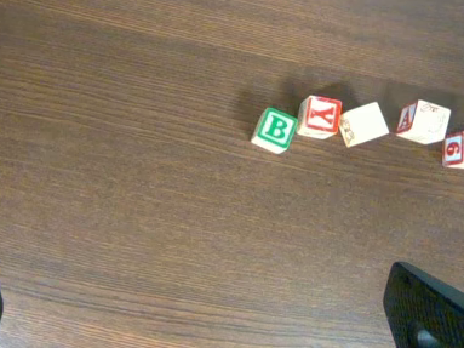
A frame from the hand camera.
The real width of the red-lettered cube at column 318, row 114 is roughly 36 millimeters.
In camera coordinates, the red-lettered cube at column 318, row 114 has a depth of 351 millimeters.
The distance from the camera to the pale block at column 362, row 124 is 351 millimeters.
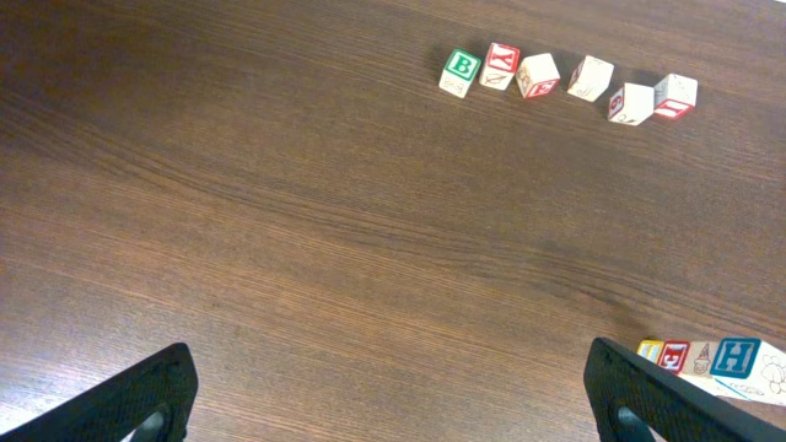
The real width of the pale block at column 591, row 79 is roughly 35 millimeters.
In camera coordinates, the pale block at column 591, row 79 has a depth of 406 millimeters.
The distance from the camera to the red-sided block at column 676, row 348 is 328 millimeters.
